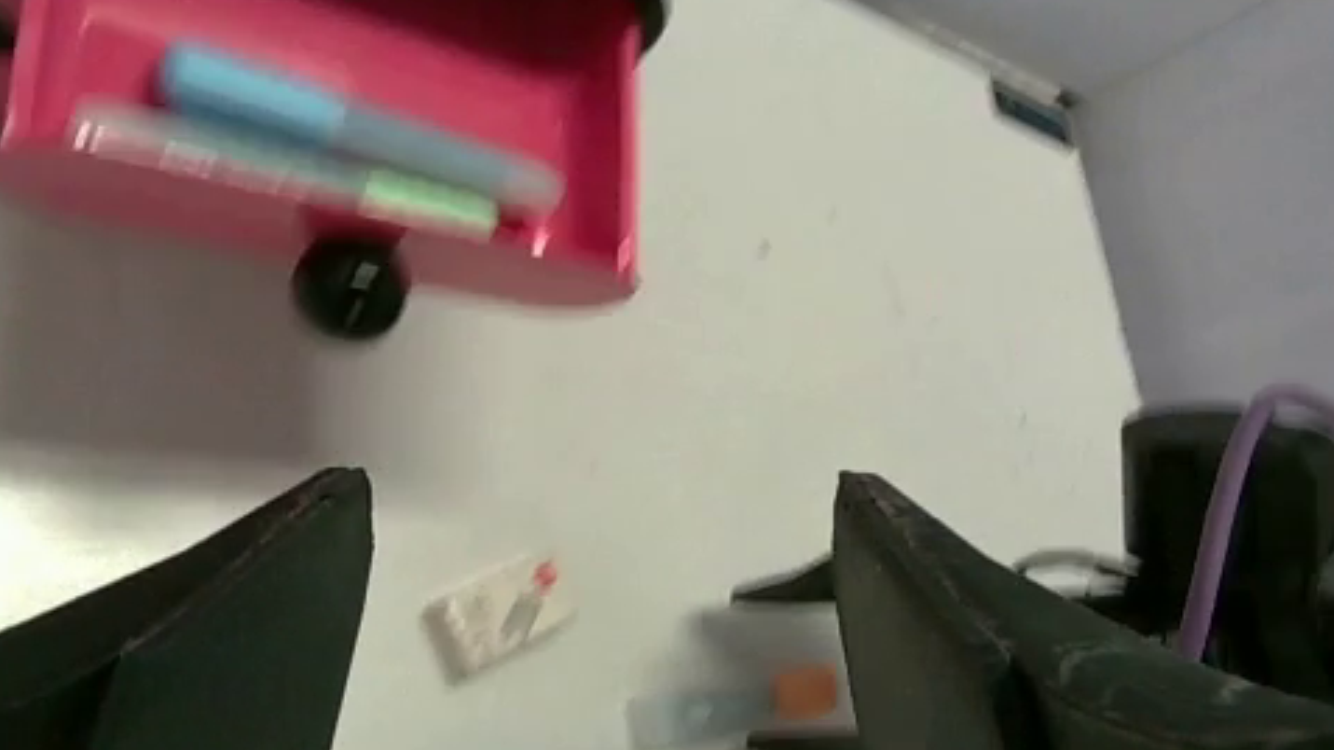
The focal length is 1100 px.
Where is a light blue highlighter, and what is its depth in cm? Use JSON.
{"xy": [205, 82], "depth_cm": 27.7}
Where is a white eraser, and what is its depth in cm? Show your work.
Location: (510, 605)
Edges: (436, 646), (564, 582)
Size in pixels = √((564 − 436)² + (646 − 582)²) = 143 px
Physical size ≈ 5.6 cm
Distance = focal length × physical size ÷ size in pixels = 1100 × 5.6 ÷ 143 = 43.1 cm
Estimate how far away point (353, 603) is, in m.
0.144
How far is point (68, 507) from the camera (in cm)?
36.1
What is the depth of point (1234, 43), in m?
0.865
